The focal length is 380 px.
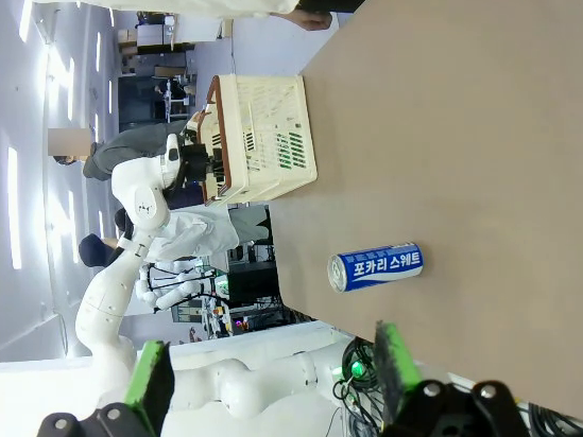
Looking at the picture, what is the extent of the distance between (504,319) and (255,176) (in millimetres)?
554

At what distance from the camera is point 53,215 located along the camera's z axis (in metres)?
3.744

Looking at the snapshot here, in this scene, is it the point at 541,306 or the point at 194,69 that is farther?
the point at 194,69

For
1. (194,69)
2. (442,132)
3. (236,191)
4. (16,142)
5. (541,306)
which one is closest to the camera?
(541,306)

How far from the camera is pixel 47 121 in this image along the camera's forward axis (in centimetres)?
359.8

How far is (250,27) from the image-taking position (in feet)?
12.642

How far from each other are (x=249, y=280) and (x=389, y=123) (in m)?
2.717

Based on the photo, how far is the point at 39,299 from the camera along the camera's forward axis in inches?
120.87

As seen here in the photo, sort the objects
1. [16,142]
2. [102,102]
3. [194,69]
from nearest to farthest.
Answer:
1. [16,142]
2. [102,102]
3. [194,69]

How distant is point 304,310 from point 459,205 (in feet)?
2.094

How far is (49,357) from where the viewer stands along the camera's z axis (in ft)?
9.726

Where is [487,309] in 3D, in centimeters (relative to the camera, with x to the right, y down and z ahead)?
(23.5, 10.6, 41.1)

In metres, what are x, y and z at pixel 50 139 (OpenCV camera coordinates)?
(-1.454, -0.497, 1.987)

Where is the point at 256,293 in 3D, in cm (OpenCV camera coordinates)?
(-29.3, 62.7, 318.4)

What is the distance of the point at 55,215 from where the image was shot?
3819 mm

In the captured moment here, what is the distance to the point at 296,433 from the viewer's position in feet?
5.146

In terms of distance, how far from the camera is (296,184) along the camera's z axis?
0.894m

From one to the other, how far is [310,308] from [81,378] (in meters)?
1.370

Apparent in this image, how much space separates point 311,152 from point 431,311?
0.453 metres

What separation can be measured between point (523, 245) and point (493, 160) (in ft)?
0.324

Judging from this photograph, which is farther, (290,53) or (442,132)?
(290,53)

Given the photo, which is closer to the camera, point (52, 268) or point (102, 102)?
point (52, 268)

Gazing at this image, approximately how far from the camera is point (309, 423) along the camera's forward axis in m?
1.592
